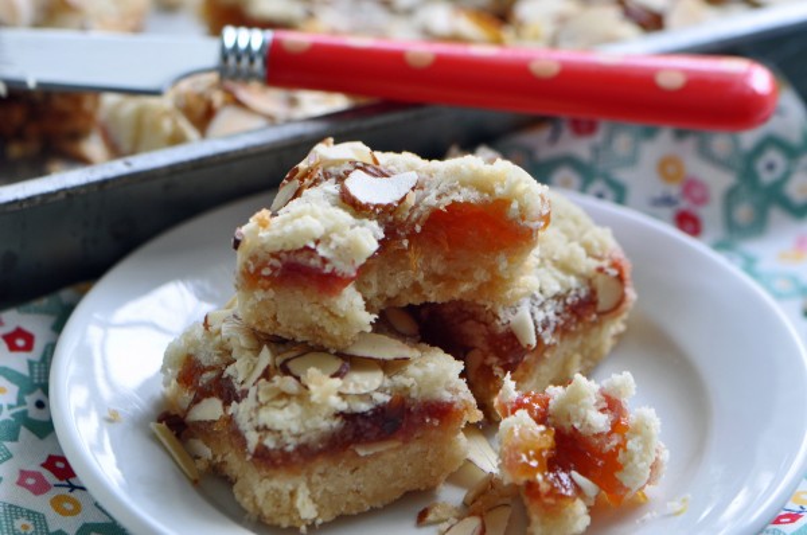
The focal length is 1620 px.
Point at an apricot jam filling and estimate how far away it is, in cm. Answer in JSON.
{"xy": [566, 452], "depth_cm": 27.6}
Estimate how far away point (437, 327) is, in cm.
30.5
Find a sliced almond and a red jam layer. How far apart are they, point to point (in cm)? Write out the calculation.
Sliced almond: pixel (379, 347), depth ~ 28.3 cm
Red jam layer: pixel (338, 441), depth ~ 27.4 cm
Offset across the image ~ 1.7 cm
Depth offset = 28.3 - 27.4 = 0.9 cm
Straight-line distance = sqrt(offset across the image**2 + depth offset**2) = sqrt(1.7**2 + 0.9**2) = 1.9 cm
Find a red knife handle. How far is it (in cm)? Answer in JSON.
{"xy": [529, 78], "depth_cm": 36.9}
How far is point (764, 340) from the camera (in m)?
0.32
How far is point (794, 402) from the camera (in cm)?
30.3
